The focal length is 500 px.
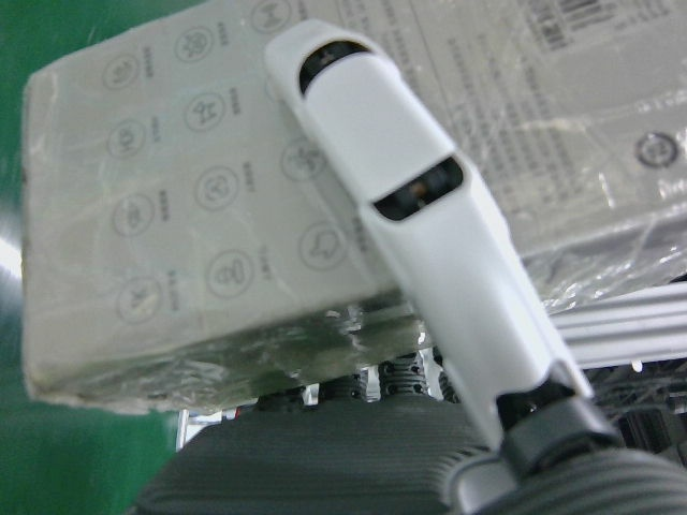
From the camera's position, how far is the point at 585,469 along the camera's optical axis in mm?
62

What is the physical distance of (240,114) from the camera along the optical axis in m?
0.12

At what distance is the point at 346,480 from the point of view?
0.301ft

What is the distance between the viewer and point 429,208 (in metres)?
0.08

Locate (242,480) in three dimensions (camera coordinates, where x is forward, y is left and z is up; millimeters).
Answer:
(96, 20, -42)

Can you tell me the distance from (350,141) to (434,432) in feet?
0.20

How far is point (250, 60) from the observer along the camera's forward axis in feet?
0.38

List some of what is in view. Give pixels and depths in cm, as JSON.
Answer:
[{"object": "box", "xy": [183, 235], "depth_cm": 11.9}]

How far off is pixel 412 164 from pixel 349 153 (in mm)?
11

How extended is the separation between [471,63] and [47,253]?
9.8 centimetres

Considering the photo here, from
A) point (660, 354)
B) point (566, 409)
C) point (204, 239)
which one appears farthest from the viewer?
point (660, 354)

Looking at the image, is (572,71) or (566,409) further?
(572,71)

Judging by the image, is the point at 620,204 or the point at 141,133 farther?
the point at 141,133

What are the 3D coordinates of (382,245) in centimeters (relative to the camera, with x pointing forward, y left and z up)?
(8.2, -0.6, 0.3)

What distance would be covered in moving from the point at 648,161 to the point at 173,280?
0.10 m

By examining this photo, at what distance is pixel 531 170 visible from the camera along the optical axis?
0.09 meters

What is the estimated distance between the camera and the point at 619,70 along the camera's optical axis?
10.7 centimetres

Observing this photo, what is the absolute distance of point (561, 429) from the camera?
66 millimetres
